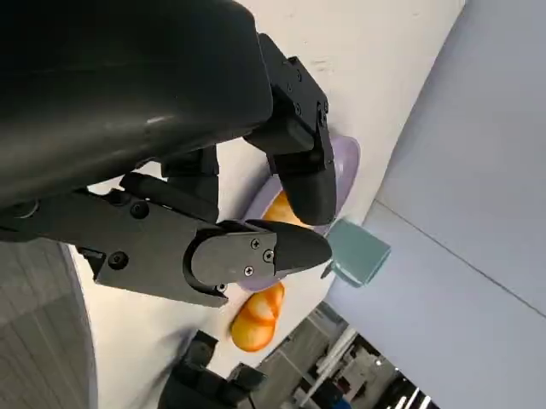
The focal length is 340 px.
[INFO] pixel of the plate: (348, 162)
[INFO] camera-to-loose bread distance: 462 millimetres
